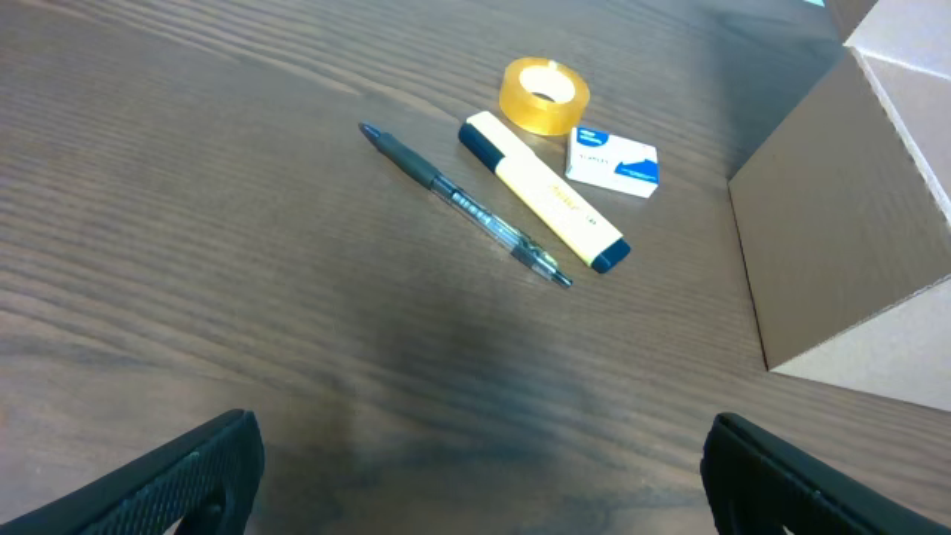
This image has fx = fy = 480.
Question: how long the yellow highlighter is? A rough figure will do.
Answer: 0.12 m

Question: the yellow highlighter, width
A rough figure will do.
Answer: 0.02 m

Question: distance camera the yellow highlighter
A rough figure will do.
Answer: 0.25 m

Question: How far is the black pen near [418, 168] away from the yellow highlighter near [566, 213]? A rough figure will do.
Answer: 0.08 m

